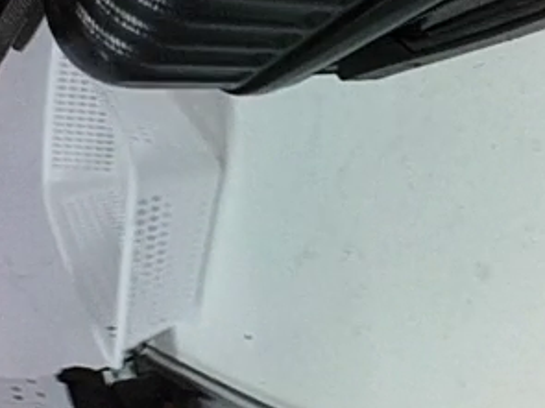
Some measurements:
Q1. From where this photo was taken, how far away is the spot at pixel 244,336? No need to be exact. Reply in plain English.
A1. Close to 60 cm.

Q2. From where this photo was taken, how far away is the spot at pixel 157,95? No need to be exact. Reply in plain English.
A2. Close to 56 cm.

Q3. From where this photo was taken, how far away is the spot at pixel 510,95? No need to be exact. Reply in plain English.
A3. Close to 30 cm.

Q4. From where this photo was taken, how far away is the spot at pixel 132,396? No need to be exact. Reply in plain English.
A4. Close to 72 cm.

Q5. From where this photo was taken, how far away is the spot at pixel 222,366? No need to be exact. Reply in plain English.
A5. Close to 66 cm.

Q6. From where this photo was taken, how far away is the spot at pixel 181,296? No need to be exact. Reply in plain English.
A6. Close to 64 cm.

Q7. How much is the distance from the spot at pixel 510,95 to the spot at pixel 132,396? No need to be exact. Reply in plain English.
A7. It comes to 58 cm.

Q8. Based on this photo, what's the distance between the spot at pixel 222,366 and the spot at pixel 157,95? No need to be exact. Reply in plain English.
A8. That's roughly 29 cm.

